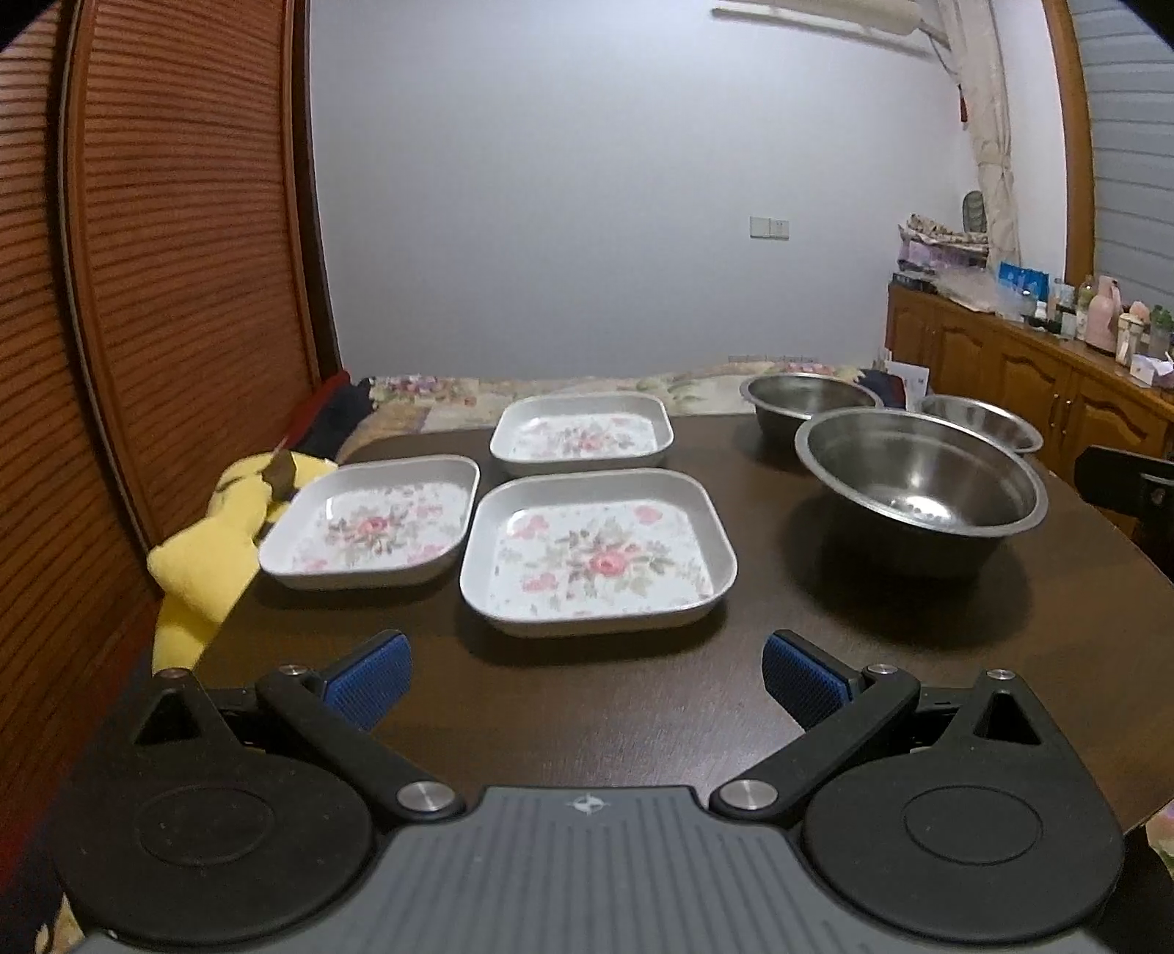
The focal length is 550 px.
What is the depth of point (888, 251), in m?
1.980
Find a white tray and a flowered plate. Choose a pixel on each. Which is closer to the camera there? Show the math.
White tray: pixel (609, 551), depth ~ 35.0 cm
Flowered plate: pixel (621, 428), depth ~ 51.5 cm
Depths: 35.0 < 51.5
Closer to the camera: white tray
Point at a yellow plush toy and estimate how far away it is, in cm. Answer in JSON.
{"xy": [205, 564], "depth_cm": 44.4}
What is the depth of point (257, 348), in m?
0.986
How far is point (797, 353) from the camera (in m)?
2.244
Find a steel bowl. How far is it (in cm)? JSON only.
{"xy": [927, 494], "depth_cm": 35.8}
